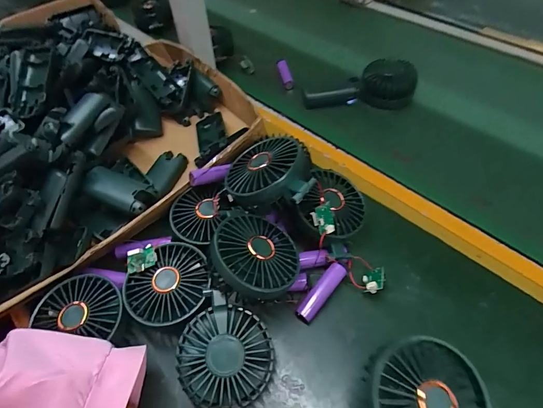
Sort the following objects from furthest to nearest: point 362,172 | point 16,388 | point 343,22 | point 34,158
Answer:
point 343,22 → point 362,172 → point 34,158 → point 16,388

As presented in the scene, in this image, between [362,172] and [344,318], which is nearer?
[344,318]

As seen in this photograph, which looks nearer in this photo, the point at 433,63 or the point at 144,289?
the point at 144,289

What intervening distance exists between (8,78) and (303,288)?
477mm

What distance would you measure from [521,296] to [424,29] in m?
0.642

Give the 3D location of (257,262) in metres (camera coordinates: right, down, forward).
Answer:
(-0.012, 0.054, 0.309)

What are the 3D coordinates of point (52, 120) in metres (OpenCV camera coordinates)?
(-0.247, -0.094, 0.380)

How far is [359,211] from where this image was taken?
0.380 metres

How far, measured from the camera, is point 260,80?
63.2 centimetres

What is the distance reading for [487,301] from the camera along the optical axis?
1.138 ft

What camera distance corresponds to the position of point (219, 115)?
50.6 cm

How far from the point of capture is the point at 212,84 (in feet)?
1.720

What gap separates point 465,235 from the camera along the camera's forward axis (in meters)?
0.394

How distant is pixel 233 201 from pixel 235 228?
2.16 inches

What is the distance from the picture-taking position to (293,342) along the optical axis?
13.26 inches

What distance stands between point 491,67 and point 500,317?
0.558 m

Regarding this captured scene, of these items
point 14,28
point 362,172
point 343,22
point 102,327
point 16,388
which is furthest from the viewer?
point 343,22

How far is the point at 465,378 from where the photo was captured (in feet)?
0.811

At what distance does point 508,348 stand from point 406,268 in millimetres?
113

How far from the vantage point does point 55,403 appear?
24.0cm

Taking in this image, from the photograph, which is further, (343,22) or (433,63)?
(343,22)

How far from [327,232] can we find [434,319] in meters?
0.137

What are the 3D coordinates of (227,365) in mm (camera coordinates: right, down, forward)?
(-37, 135, 282)
